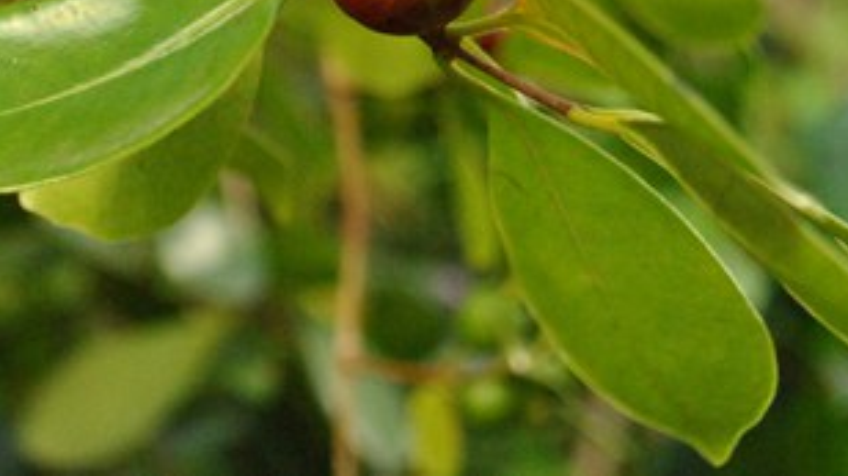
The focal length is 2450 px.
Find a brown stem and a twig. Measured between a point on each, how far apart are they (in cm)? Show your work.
Brown stem: pixel (499, 72), depth ≈ 30.8 cm
Twig: pixel (351, 265), depth ≈ 51.5 cm
Difference across the image ≈ 5.1 cm
Depth difference = 51.5 - 30.8 = 20.7 cm
Straight-line distance = √(difference across the image² + depth difference²) = √(5.1² + 20.7²) = 21.3 cm
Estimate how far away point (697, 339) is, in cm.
31.0
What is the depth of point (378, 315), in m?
0.61
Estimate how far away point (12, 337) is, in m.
0.69
